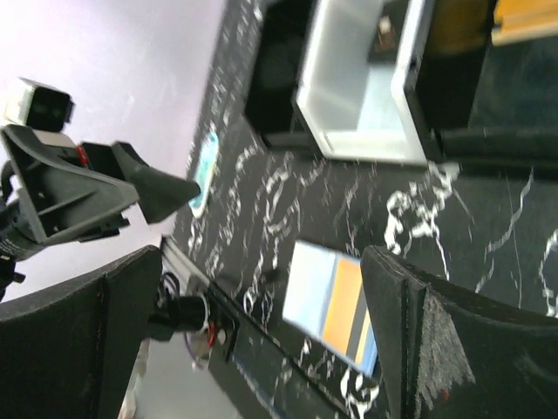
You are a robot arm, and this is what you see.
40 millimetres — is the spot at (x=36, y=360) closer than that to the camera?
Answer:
No.
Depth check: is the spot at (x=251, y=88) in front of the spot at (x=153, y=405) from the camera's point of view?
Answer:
Yes.
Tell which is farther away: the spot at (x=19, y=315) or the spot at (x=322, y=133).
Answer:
The spot at (x=322, y=133).
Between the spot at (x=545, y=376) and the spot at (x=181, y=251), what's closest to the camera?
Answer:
The spot at (x=545, y=376).
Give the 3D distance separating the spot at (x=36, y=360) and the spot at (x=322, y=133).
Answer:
308 millimetres.
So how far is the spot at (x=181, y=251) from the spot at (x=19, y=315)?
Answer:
680 millimetres.
